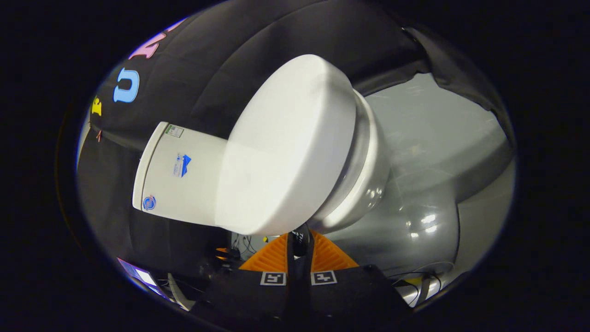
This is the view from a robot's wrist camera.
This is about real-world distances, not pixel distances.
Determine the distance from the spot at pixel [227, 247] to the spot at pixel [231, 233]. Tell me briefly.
roughly 16.1cm
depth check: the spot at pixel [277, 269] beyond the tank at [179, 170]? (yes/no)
No
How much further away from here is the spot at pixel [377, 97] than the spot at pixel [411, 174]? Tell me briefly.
Roughly 11.5cm farther from the camera.
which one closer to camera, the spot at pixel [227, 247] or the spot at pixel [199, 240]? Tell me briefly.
The spot at pixel [199, 240] is nearer.
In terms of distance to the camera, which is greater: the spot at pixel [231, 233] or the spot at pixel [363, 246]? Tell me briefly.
Farther: the spot at pixel [231, 233]
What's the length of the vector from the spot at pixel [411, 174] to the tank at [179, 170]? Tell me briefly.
61.4cm
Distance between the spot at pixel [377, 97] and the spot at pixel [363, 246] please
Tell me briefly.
Around 54.5cm.
